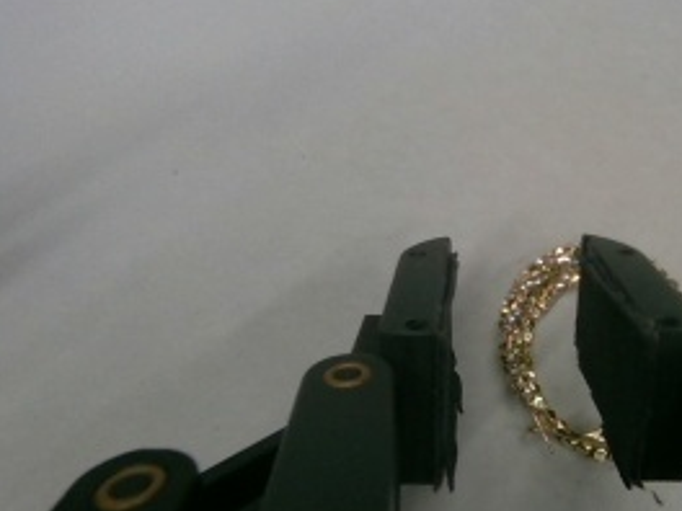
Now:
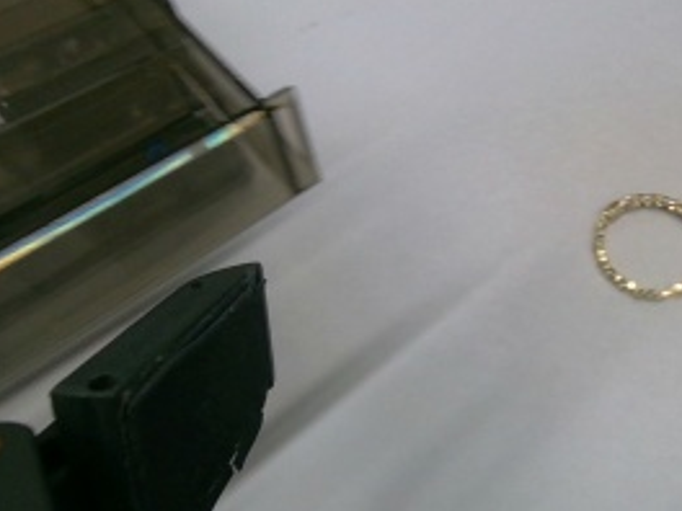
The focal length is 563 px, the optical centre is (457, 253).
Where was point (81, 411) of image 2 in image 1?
on the gripper
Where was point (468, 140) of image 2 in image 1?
[300, 153]
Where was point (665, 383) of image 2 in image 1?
out of view
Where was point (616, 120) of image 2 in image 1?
[545, 113]
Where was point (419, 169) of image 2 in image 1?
[208, 210]
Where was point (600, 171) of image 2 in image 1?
[522, 208]
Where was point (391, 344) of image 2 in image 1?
out of view
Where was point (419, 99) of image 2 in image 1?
[217, 75]
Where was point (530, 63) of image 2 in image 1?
[409, 12]
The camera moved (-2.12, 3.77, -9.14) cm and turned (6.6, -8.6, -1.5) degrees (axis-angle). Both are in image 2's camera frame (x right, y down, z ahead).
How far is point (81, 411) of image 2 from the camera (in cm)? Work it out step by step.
Match in image 1: it moves with the camera, so can't triangulate
Depth ≈ 5.9 cm
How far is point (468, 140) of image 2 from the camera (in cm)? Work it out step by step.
Match in image 1: (300, 153)
Lens distortion: small
Corrected for the turn = (300, 153) rotated by (-6.6, 8.6, 1.5) degrees = (391, 218)
Disparity in y = 218 - 140 = 78 px
Pixels from centre = 218 - 253 = -35 px
Depth = (focal length × move down - pixels from centre × move ahead) / disparity = (563 × 3.77 - (-35) × (-9.14)) / 78 = (2122.51 - 319.9) / 78 = 1802.61 / 78 = 23.1 cm
